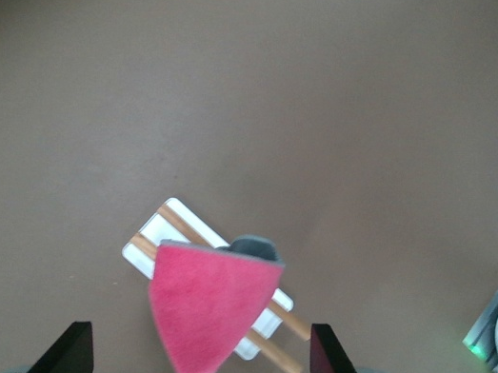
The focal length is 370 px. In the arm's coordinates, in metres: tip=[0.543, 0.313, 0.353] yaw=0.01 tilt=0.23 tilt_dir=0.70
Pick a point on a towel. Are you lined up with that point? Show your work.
Towel: pixel (204, 309)
Where the gripper would land: (181, 267)
Gap right in the picture ≈ 0.020 m
Gap up in the picture ≈ -0.039 m
Picture right, in the arm's axes = (cos(yaw), sin(yaw)) = (cos(0.01), sin(0.01)) = (1.000, 0.010)
Picture up, in the arm's axes = (-sin(yaw), cos(yaw)) = (-0.010, 1.000)
Move = gap right * picture right + gap up * picture up = 0.020 * (1.000, 0.010) + (-0.039) * (-0.010, 1.000) = (0.020, -0.039) m
New position = tip + move = (0.543, 0.313) + (0.020, -0.039) = (0.563, 0.274) m
Length of the move = sqrt(0.020^2 + (-0.039)^2) = 0.044 m
Lined up (within 0.02 m)? 0.044 >= 0.02, so no
